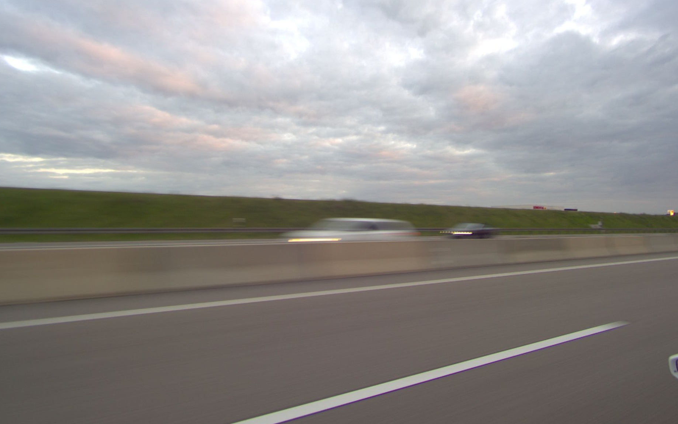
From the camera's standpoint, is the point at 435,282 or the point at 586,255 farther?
the point at 586,255

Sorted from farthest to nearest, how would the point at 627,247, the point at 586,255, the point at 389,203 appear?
1. the point at 389,203
2. the point at 627,247
3. the point at 586,255

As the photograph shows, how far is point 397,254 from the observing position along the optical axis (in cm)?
965

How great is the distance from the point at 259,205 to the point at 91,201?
12.6 meters

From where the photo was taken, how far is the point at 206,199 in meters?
31.2

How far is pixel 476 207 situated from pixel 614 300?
45.3 metres

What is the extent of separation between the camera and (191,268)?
278 inches

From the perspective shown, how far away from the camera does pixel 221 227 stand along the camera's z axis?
93.3 feet

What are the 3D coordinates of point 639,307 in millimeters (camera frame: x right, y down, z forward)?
(5266, 1606, 6328)

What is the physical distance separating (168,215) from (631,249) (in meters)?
28.6

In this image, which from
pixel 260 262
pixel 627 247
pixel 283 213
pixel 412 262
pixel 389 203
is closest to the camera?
pixel 260 262

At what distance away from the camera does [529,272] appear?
1017 cm

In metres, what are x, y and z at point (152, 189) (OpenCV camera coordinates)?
(-15.63, -1.81, 30.42)

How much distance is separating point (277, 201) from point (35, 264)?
28620mm

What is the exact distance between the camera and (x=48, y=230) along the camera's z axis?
2006cm

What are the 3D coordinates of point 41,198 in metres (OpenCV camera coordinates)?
(-20.37, -0.86, 24.80)

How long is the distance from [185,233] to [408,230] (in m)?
17.7

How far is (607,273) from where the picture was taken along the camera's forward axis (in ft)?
33.5

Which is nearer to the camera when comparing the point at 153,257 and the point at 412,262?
the point at 153,257

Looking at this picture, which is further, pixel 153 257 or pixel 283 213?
pixel 283 213

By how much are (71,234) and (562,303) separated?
87.7ft

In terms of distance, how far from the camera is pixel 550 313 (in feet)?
19.0

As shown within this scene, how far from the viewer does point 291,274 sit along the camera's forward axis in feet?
26.1
